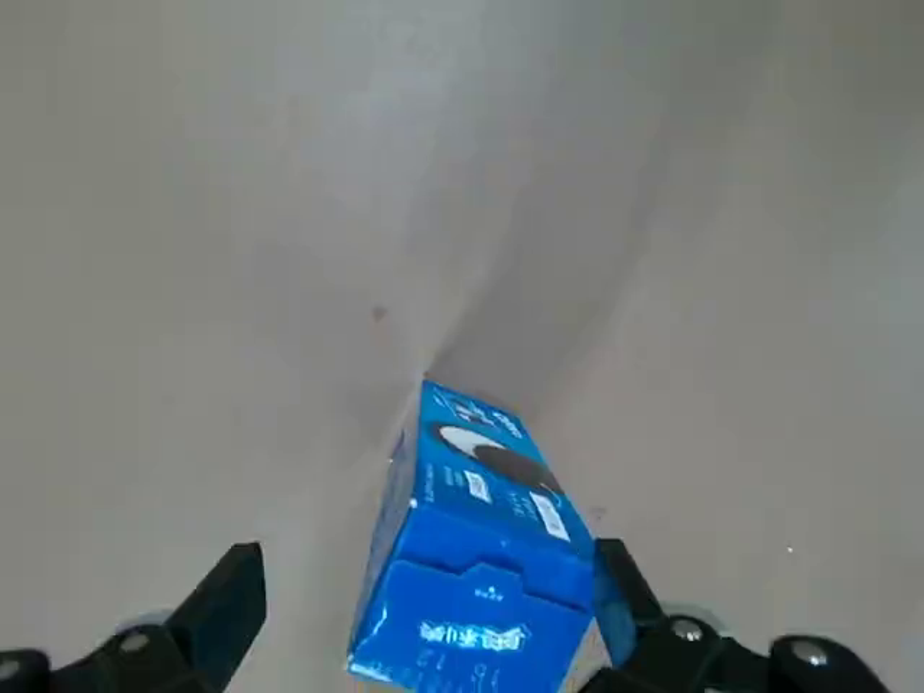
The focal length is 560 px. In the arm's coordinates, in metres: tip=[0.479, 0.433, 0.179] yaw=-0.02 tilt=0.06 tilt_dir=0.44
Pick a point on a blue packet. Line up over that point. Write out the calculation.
Blue packet: pixel (475, 542)
Spot straight below the gripper: (433, 544)
Gap right in the picture ≈ 0.011 m
Gap up in the picture ≈ 0.003 m
Picture right, in the arm's axes = (cos(yaw), sin(yaw)) = (cos(-0.02), sin(-0.02)) = (1.000, -0.020)
Picture up, in the arm's axes = (-sin(yaw), cos(yaw)) = (0.020, 1.000)
Move = gap right × picture right + gap up × picture up = 0.011 × (1.000, -0.020) + 0.003 × (0.020, 1.000) = (0.011, 0.003) m
Target = tip + move = (0.479, 0.433) + (0.011, 0.003) = (0.490, 0.436) m
Length of the move = √(0.011² + 0.003²) = 0.011 m
Already lined up (within 0.02 m)? 0.011 < 0.02, so yes
